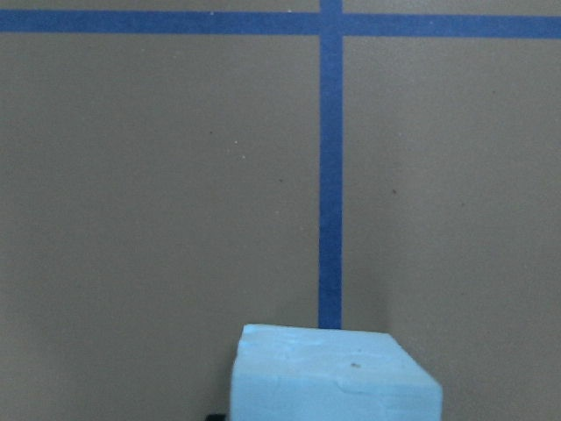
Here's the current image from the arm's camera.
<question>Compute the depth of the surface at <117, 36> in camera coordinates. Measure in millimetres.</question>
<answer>177 mm</answer>
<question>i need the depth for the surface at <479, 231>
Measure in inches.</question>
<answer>7.0 in</answer>
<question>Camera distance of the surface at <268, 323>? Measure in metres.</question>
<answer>0.175 m</answer>
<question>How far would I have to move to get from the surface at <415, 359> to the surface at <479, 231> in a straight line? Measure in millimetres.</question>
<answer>63 mm</answer>
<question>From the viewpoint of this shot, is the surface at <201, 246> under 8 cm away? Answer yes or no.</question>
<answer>no</answer>
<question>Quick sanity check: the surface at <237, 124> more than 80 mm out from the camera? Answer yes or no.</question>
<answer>yes</answer>
